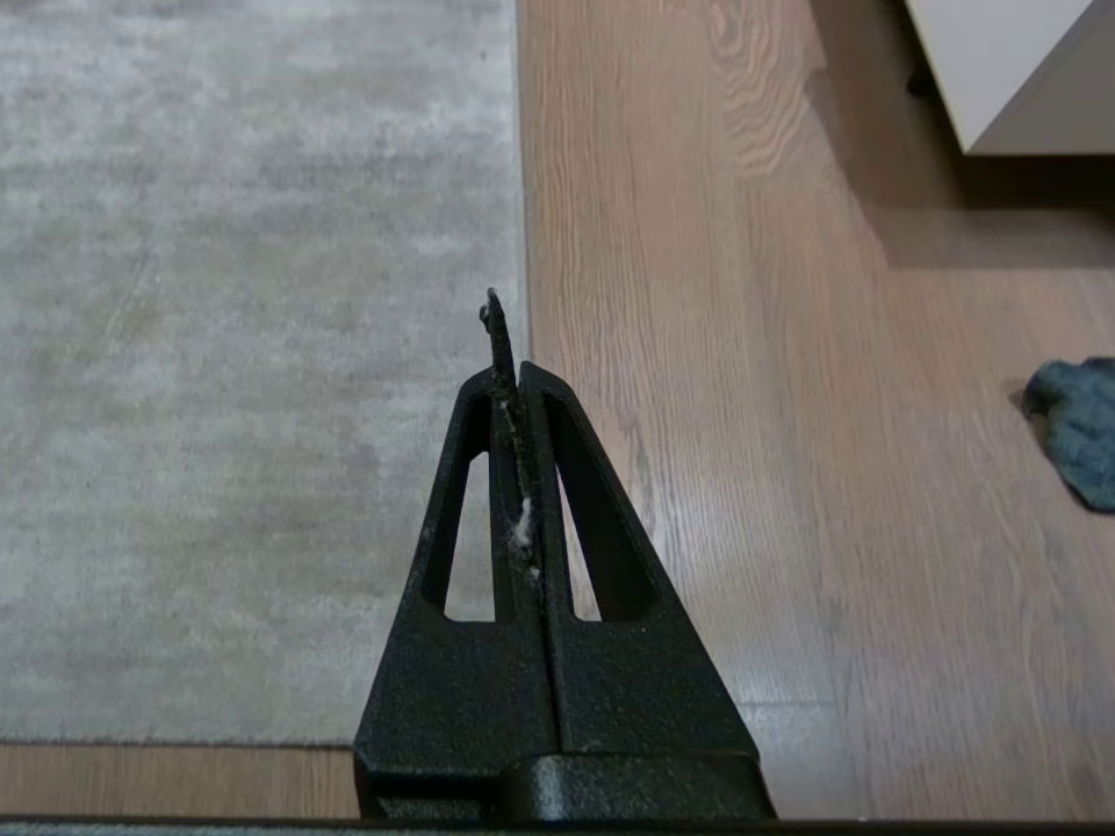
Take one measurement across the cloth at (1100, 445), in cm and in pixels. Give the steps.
Actual span ~ 16.1 cm
Endpoints: (1098, 356), (1103, 513)
Span in the image = sqrt((1103 - 1098)**2 + (513 - 356)**2) = 157 px
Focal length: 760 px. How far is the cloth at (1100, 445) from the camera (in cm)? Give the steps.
Depth = focal length * actual span / span in the image = 760 * 16.1 / 157 = 77.9 cm
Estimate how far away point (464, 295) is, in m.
0.85
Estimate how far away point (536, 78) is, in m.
1.00
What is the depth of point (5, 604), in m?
0.72
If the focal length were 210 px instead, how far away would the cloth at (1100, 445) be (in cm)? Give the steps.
Depth = focal length * actual span / span in the image = 210 * 16.1 / 157 = 21.5 cm
